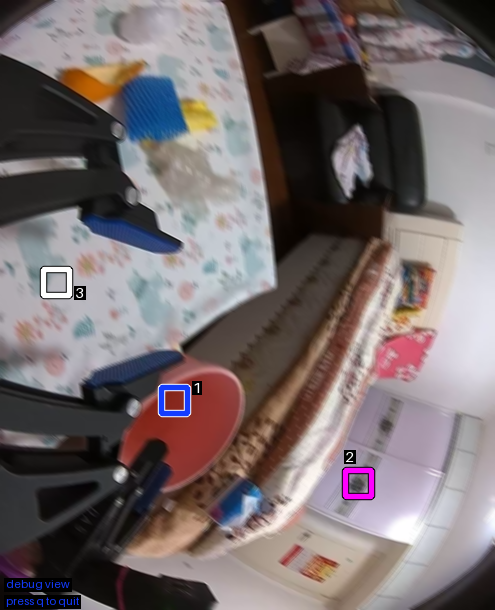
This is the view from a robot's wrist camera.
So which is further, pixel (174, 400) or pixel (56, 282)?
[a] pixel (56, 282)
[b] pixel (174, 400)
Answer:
b
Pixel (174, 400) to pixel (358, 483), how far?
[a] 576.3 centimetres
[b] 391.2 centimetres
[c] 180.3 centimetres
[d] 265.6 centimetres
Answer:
d
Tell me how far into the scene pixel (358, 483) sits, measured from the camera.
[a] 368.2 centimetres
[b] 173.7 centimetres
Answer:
b
